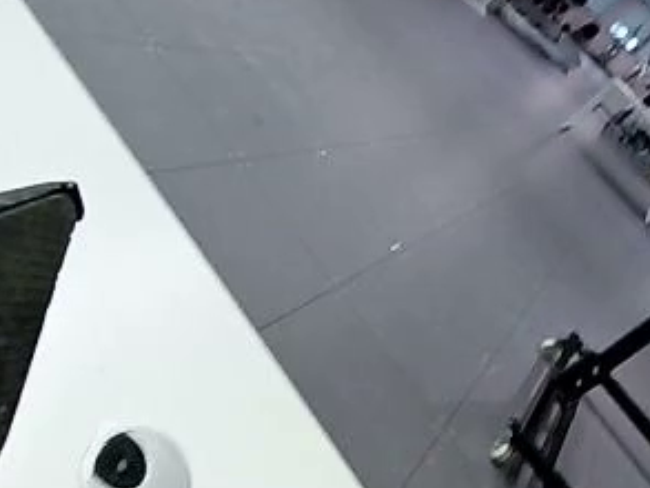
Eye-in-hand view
Q1. Which one is more distant from the lens: point x=231, y=336 or point x=145, y=486?
A1. Point x=231, y=336

Q2. What's the length of the vector from point x=198, y=391 to point x=145, y=486? A rough figure will do.
A2. 3 inches

Q3. How far off is point x=138, y=214 from whoever took this picture? A rough figure will do.
A3. 19 inches

Q4. Taking depth into account, what's the distance between point x=227, y=391 and point x=67, y=80? A rough figure will do.
A4. 11 inches

Q5. Check whether the distance from the camera to point x=67, y=80 exceeds 30 inches. True or false?
A5. False

Q6. What's the z-distance of point x=107, y=180 from the camera? A rough figure will do.
A6. 19 inches

